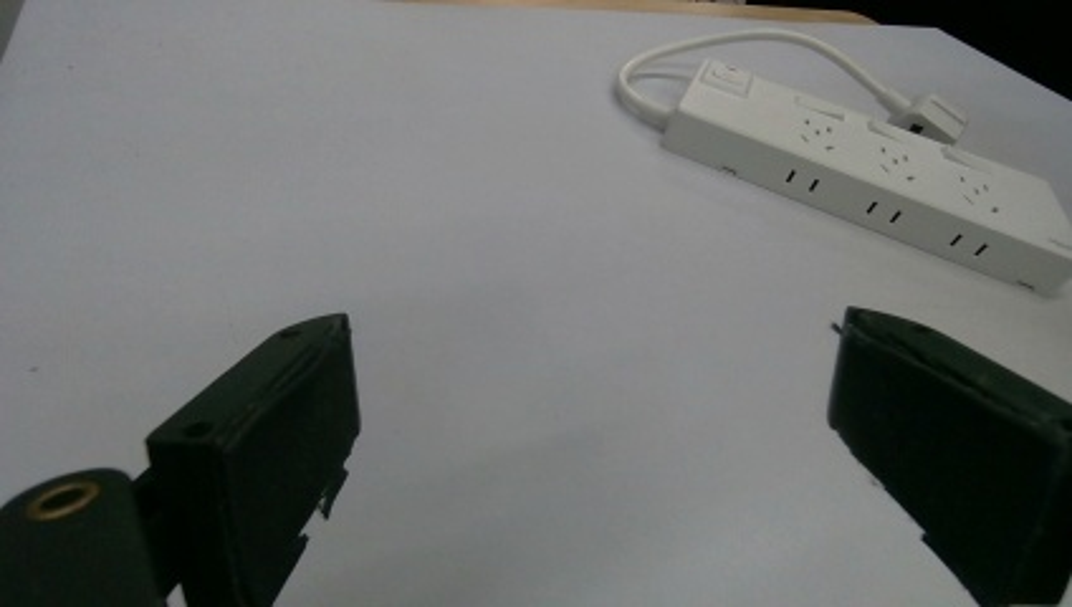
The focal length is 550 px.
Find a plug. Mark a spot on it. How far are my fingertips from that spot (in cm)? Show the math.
Where the fingertips would meet: pixel (585, 335), depth ~ 11.2 cm
Plug: pixel (931, 117), depth ~ 33.2 cm
Forward = object depth - fingertip depth = 33.2 - 11.2 = 22.0 cm
Right of the fingertips ~ 23.3 cm
Down from the fingertips ~ -12.0 cm
Total distance = sqrt(forward**2 + right**2 + down**2) = sqrt(22.0**2 + 23.3**2 + (-12.0)**2) = 34.2 cm
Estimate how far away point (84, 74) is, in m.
0.248
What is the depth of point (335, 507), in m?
0.140
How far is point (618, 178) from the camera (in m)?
0.274
